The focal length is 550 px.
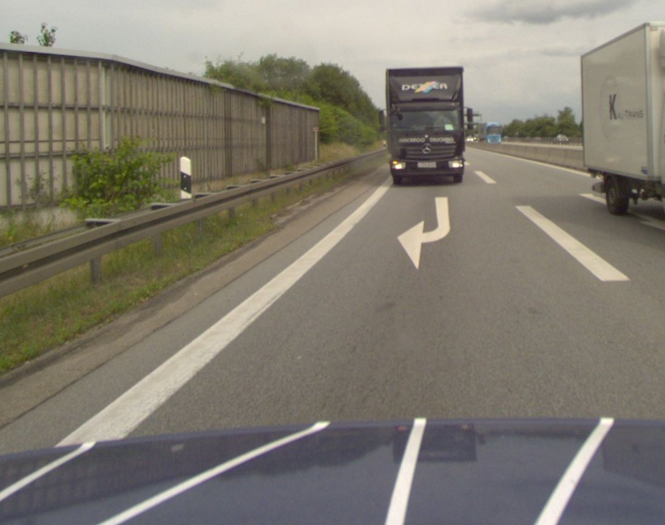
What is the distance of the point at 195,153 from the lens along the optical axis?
13.3 metres

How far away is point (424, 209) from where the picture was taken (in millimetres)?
12238

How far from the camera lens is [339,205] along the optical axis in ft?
44.8

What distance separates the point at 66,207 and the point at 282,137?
1162cm

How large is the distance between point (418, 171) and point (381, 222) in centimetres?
647

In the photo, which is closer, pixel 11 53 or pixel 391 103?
pixel 11 53

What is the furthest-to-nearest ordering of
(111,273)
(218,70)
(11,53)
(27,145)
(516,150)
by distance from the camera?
(516,150), (218,70), (27,145), (11,53), (111,273)

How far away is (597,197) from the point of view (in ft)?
34.8

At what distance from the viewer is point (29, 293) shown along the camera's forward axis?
513 centimetres

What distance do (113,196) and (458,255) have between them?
574 cm

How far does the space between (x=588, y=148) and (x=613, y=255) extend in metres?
4.05

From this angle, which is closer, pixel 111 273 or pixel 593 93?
pixel 111 273

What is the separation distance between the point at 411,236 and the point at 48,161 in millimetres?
5848

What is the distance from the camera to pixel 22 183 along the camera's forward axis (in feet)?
30.5

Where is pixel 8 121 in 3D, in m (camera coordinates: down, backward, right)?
(-2.18, -8.91, -4.74)

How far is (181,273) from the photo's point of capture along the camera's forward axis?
7.17 metres

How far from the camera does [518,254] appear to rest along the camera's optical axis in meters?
7.44

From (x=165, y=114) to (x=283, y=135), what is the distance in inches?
355

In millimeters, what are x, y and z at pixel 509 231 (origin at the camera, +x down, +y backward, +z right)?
(-481, -9055, 3033)

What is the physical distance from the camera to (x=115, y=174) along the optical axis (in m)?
10.2

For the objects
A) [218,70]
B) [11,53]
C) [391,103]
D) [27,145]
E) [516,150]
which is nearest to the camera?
[11,53]

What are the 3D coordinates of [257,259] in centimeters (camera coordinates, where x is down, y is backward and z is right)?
(-8, -815, -96)
